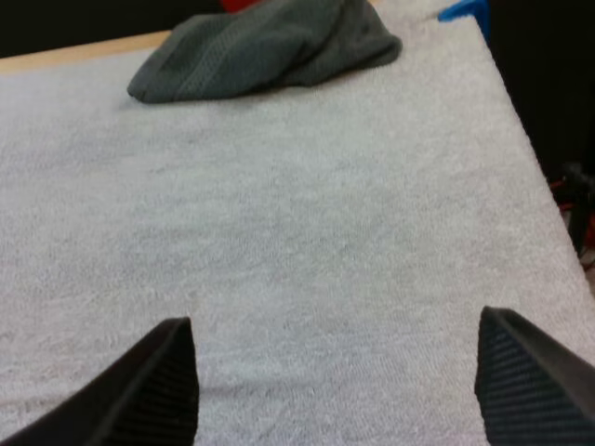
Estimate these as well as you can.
- What's the camera's distance to the crumpled towel at (265, 46) (centimetres)?
- 54.9cm
- Calculate the distance from the surface at (296, 59) to the crumpled towel at (265, 46). I need it in centimetres.
- 3.2cm
- Compared with the surface at (296, 59), is the surface at (578, 29) closer to the camera? Answer yes or no.
- no
